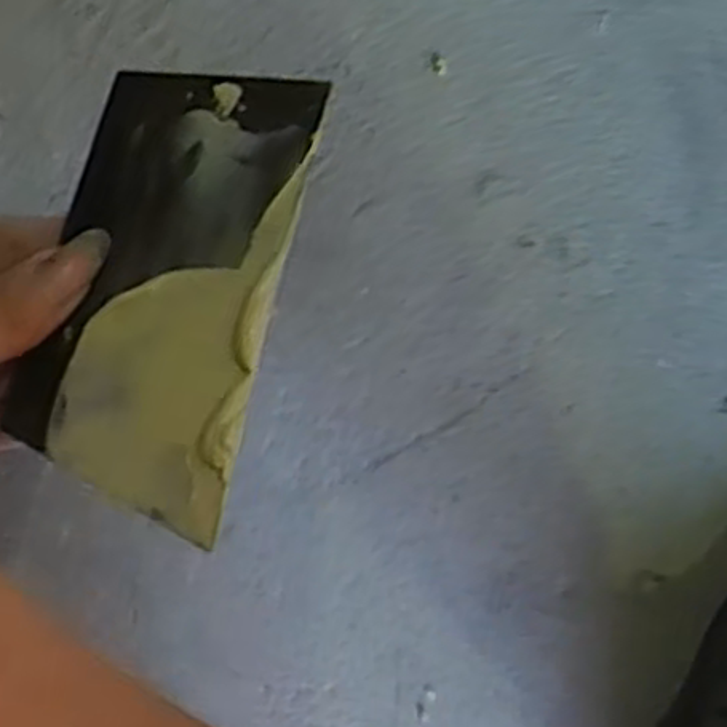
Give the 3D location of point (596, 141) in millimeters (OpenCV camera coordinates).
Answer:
(119, -113, 531)

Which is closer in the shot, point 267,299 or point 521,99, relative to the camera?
point 267,299

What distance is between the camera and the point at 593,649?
57.9 centimetres

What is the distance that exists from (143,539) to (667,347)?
0.292 meters

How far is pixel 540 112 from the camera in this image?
0.529m

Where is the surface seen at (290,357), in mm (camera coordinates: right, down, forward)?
(-38, -3, 543)

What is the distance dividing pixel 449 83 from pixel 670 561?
11.18 inches

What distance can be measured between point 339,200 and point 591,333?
0.148 m

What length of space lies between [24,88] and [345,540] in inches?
11.05

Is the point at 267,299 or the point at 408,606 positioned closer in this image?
the point at 267,299

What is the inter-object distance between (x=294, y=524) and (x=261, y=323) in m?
0.274

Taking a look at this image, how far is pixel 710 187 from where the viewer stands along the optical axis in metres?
0.533

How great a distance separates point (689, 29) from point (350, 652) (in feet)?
1.216

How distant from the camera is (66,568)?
549 mm

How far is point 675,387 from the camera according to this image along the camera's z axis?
21.59 inches

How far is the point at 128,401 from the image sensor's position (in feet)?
0.996

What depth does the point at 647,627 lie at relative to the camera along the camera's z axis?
580 mm

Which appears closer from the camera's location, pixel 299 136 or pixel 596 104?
pixel 299 136

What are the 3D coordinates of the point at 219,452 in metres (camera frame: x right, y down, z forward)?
(-0.039, 0.024, 0.288)

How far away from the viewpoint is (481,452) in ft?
1.826

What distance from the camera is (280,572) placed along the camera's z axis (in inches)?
22.11
